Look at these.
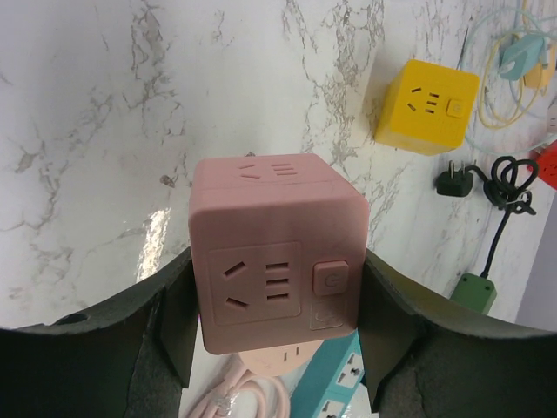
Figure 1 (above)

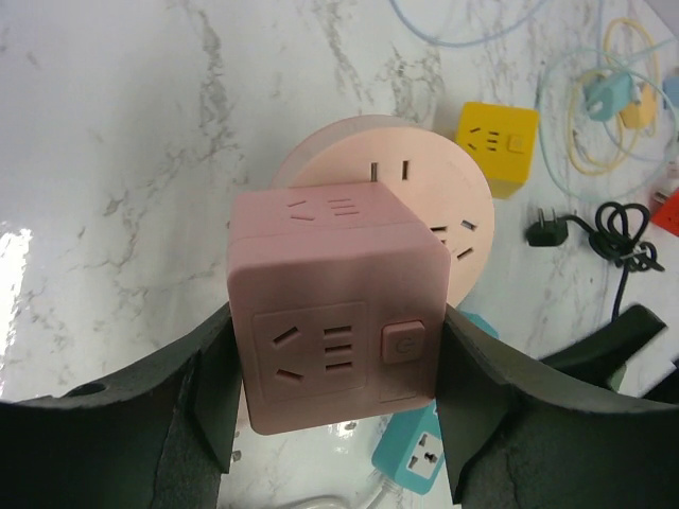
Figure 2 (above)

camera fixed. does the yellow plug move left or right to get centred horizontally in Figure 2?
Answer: left
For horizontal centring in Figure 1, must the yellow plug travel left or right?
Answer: left
